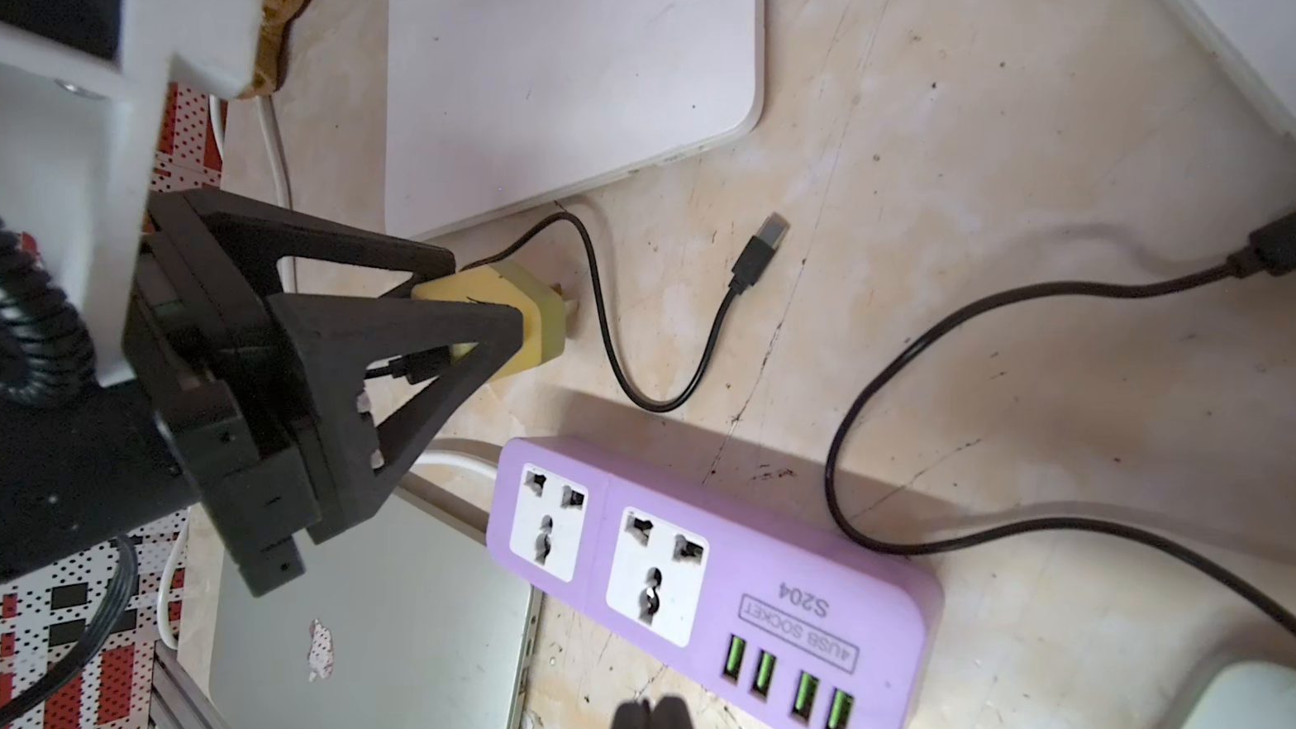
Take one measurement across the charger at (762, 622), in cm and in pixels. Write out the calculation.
True size ~ 15.5 cm
Endpoints: (490, 518), (918, 682)
Size in the image = sqrt((918 - 490)**2 + (682 - 518)**2) = 458 px
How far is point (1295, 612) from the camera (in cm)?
12.3
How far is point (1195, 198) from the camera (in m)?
0.133
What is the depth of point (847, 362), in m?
0.178
